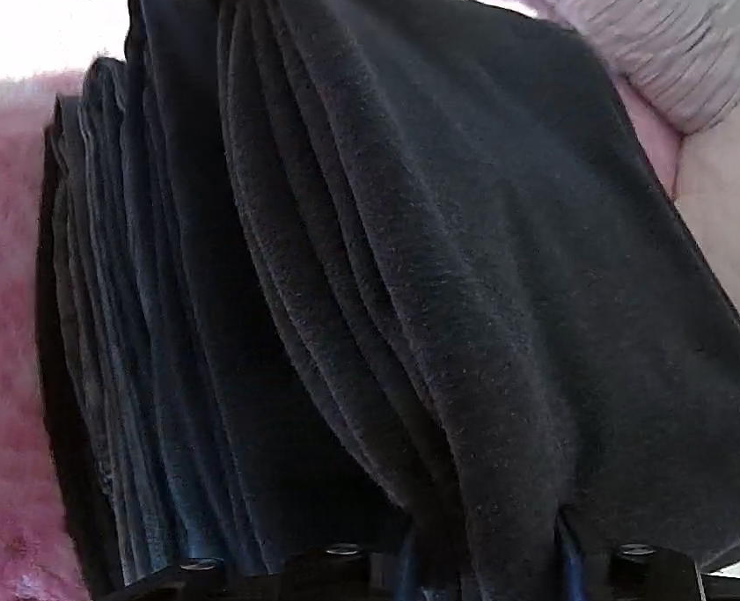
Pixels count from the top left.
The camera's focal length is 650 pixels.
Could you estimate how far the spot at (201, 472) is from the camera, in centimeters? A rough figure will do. 24 cm.
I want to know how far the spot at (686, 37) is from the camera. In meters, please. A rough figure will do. Around 0.68 m.
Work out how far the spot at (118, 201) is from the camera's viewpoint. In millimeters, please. The spot at (118, 201) sits about 298 mm away.
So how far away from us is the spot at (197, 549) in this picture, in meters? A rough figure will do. Maybe 0.23 m.
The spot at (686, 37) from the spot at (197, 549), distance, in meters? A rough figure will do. Roughly 0.74 m in a straight line.
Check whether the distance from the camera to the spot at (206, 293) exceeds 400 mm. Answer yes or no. No
